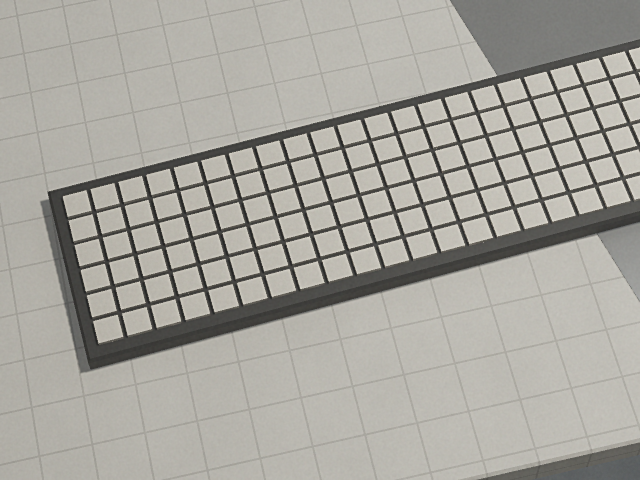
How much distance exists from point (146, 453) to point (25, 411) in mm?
83

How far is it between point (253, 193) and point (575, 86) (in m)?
0.233

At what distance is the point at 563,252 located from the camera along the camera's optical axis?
1.084 meters

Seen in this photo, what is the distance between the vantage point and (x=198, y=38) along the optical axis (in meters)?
1.169

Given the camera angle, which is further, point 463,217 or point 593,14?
point 593,14

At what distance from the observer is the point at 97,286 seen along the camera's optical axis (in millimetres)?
1061

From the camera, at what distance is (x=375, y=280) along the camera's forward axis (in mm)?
1061

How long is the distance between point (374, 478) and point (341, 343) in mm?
93

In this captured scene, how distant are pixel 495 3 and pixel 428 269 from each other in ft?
0.738

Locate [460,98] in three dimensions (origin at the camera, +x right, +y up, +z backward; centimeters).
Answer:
(9.6, 9.6, -112.0)

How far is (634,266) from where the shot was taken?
1077 millimetres

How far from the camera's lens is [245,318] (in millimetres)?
1052

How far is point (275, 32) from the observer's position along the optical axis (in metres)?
1.170

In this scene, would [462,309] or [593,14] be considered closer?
[462,309]

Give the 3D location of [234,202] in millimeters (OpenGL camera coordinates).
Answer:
(-57, 25, -1090)

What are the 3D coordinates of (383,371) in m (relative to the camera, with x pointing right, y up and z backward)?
(0.040, -0.084, -1.048)

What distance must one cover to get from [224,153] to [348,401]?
193 mm

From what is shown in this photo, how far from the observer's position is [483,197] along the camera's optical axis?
108.4 centimetres

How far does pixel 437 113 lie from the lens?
43.88 inches
